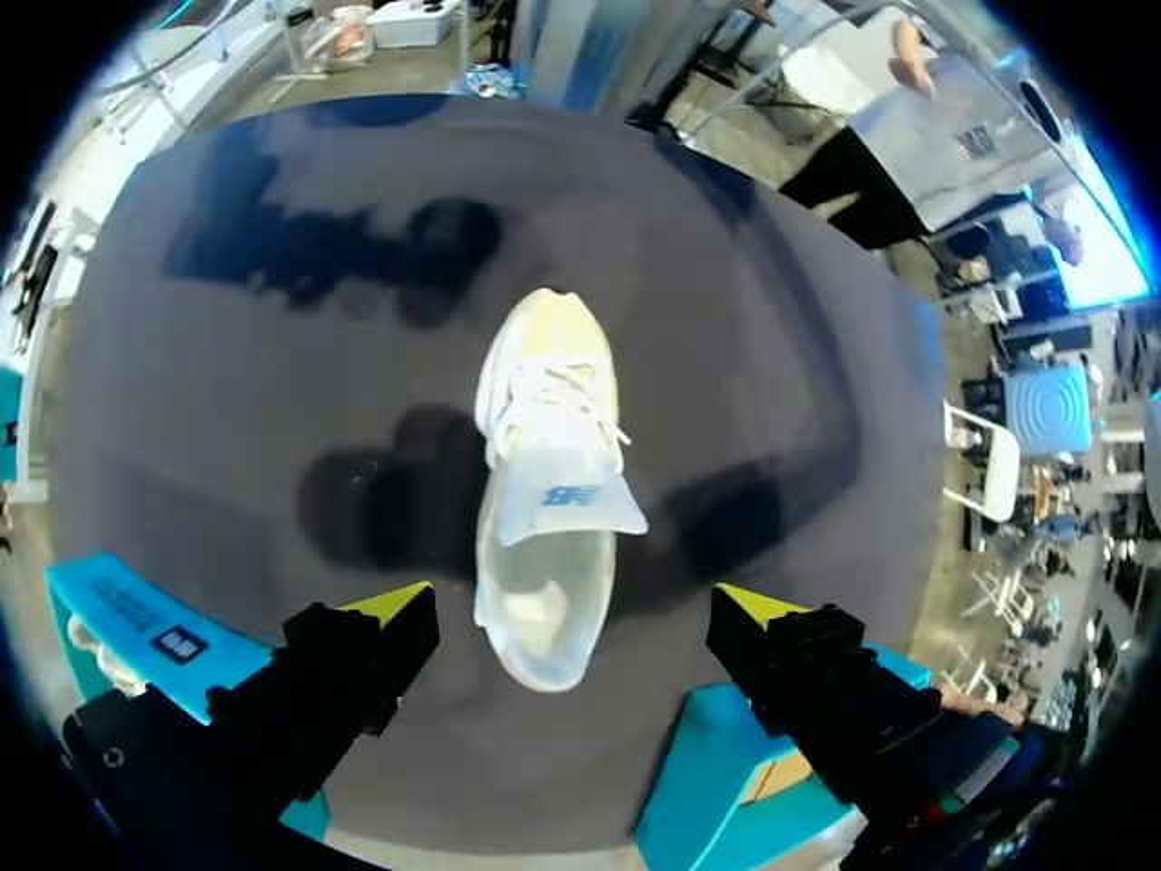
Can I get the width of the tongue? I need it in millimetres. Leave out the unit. 62
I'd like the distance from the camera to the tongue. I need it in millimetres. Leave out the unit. 171
